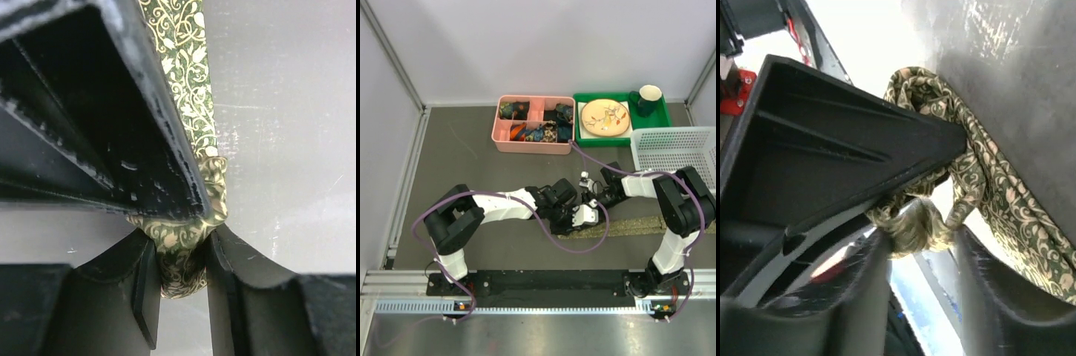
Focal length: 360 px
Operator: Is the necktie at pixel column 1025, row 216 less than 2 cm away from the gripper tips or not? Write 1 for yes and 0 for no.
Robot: 0
